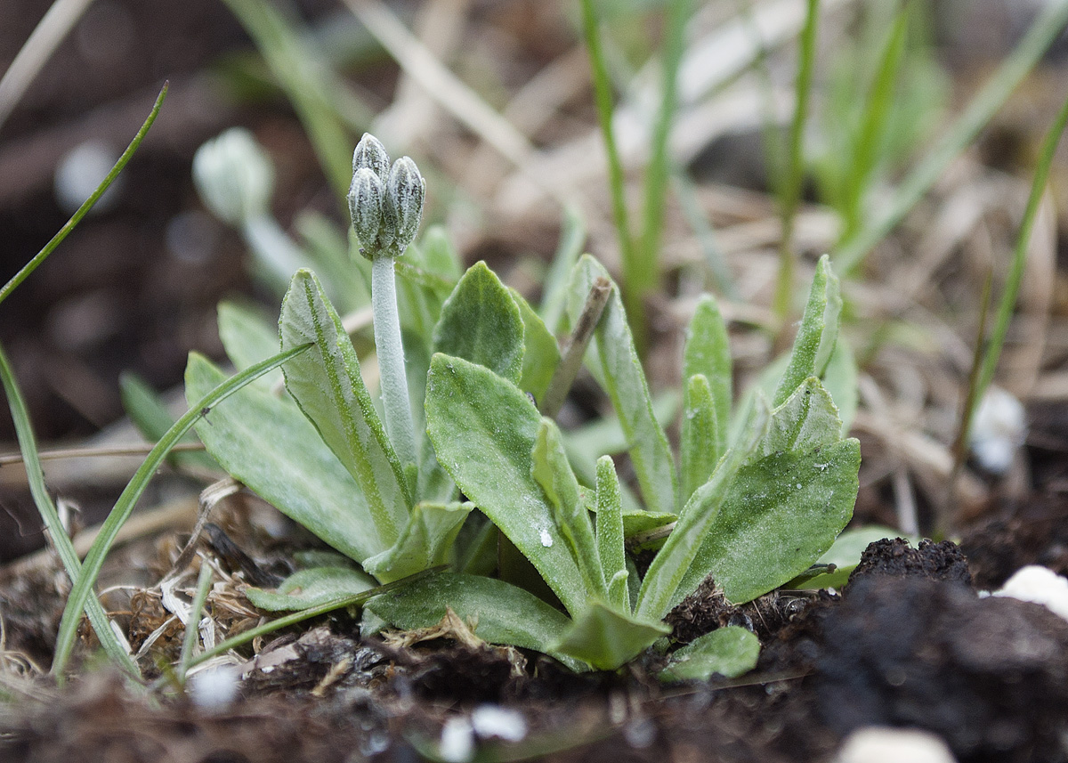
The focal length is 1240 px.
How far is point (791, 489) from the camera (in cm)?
14.1
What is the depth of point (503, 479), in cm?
13.8
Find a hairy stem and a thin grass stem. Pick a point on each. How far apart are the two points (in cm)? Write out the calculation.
Hairy stem: at (392, 361), depth ≈ 13.9 cm
Thin grass stem: at (134, 495), depth ≈ 13.5 cm
Offset across the image ≈ 3.1 cm
Depth offset = 13.9 - 13.5 = 0.4 cm
Distance = √(offset across the image² + depth offset²) = √(3.1² + 0.4²) = 3.1 cm
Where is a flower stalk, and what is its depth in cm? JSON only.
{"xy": [384, 245], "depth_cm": 13.3}
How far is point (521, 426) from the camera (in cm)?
13.9
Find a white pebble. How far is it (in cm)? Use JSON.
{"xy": [998, 431], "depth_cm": 20.7}
